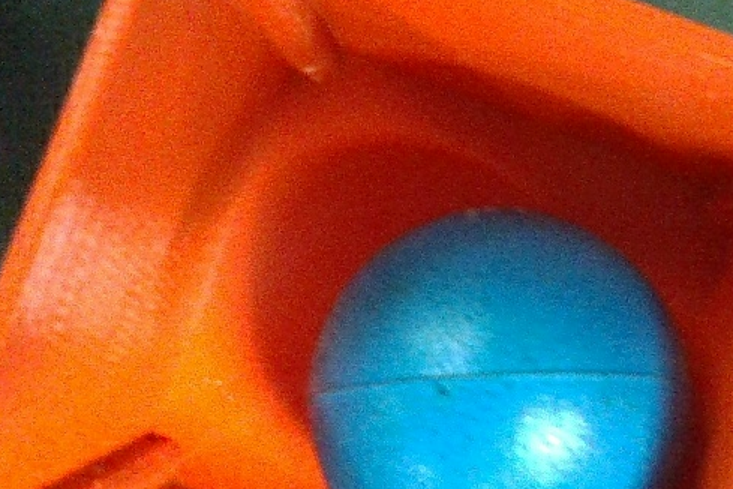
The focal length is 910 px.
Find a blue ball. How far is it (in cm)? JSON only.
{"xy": [495, 387], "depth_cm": 12.2}
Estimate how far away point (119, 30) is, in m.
0.104
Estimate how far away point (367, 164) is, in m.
0.181
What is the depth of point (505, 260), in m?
0.130
